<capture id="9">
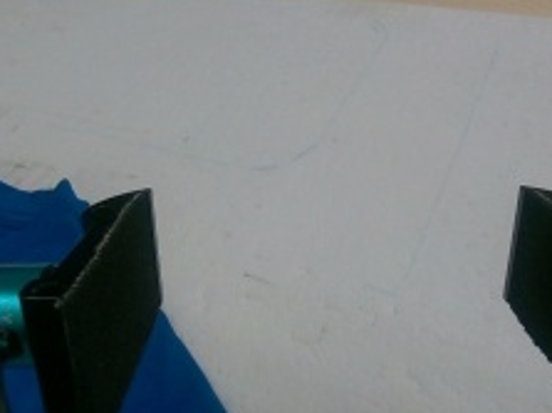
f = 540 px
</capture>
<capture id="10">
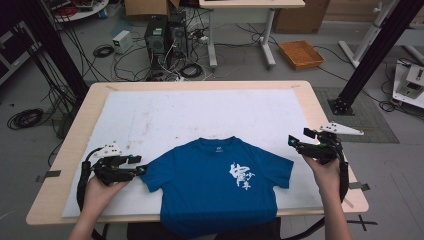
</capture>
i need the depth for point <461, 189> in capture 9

The camera is separated from point <461, 189> in capture 9 by 10.0 inches.

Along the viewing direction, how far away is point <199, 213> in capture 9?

Point <199, 213> in capture 9 is at a depth of 10.5 inches.

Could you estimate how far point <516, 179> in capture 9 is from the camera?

By my estimate, point <516, 179> in capture 9 is 10.0 inches from the camera.

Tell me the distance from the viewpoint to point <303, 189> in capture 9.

Seen from the camera, point <303, 189> in capture 9 lies at a depth of 10.6 inches.

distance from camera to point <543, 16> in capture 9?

Point <543, 16> in capture 9 is at a depth of 14.2 inches.

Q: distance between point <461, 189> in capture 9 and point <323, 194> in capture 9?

The actual distance between point <461, 189> in capture 9 and point <323, 194> in capture 9 is close to 2.6 inches.

